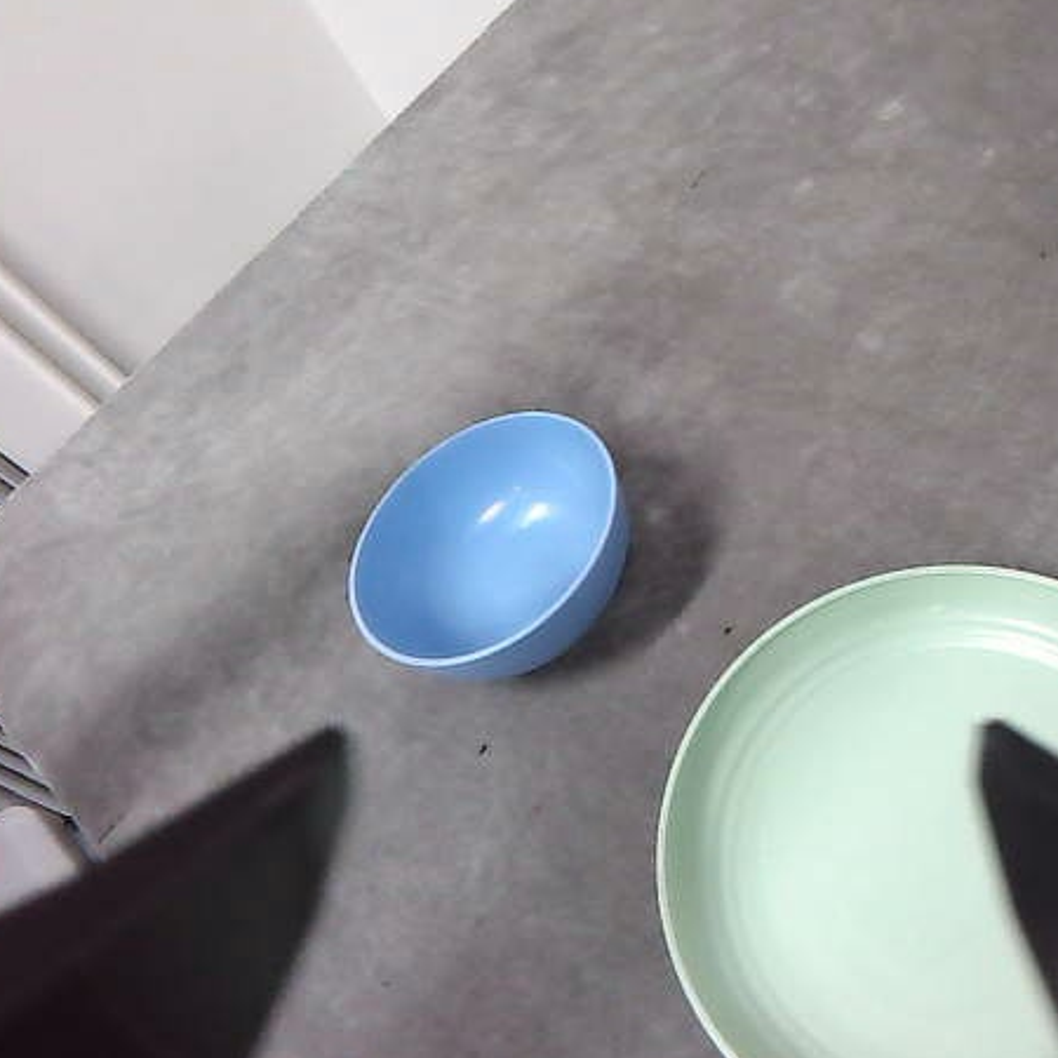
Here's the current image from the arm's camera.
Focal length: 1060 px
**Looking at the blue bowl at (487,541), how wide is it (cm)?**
Probably around 13.1 centimetres.

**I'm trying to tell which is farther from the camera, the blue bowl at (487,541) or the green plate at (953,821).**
I think the blue bowl.

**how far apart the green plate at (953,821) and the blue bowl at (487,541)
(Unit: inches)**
Close to 10.3 inches.

